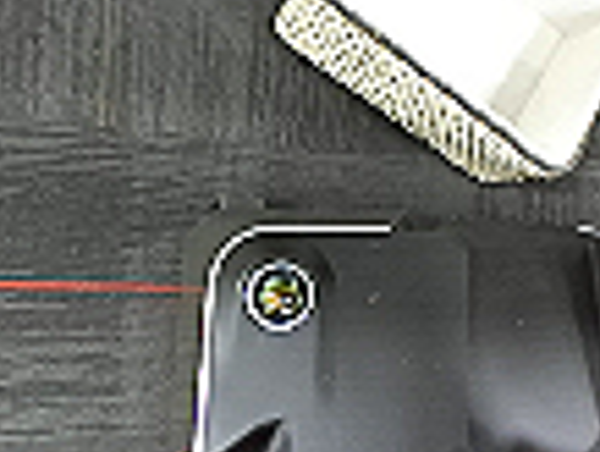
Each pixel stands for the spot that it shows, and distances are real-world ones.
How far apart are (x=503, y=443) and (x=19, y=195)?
59.7 cm

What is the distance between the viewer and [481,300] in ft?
1.588

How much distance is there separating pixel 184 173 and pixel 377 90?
0.271 m

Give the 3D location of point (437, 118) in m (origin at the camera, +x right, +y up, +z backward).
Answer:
(0.175, 0.136, -0.614)

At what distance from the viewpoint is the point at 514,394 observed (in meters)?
0.467

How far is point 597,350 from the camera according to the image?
19.51 inches

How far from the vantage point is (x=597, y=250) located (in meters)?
0.520

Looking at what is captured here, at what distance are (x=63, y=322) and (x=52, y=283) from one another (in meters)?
0.048

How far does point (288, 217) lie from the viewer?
1.462 feet

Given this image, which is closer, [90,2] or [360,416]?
[360,416]

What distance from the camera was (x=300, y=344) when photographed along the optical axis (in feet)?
1.308

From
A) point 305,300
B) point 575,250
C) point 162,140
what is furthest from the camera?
point 162,140

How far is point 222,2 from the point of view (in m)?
0.657

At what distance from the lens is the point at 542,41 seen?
2.364 ft

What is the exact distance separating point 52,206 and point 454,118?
49.2cm

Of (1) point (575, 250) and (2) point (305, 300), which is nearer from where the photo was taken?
(2) point (305, 300)

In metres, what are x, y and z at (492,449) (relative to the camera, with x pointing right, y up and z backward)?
(0.183, -0.212, -0.447)
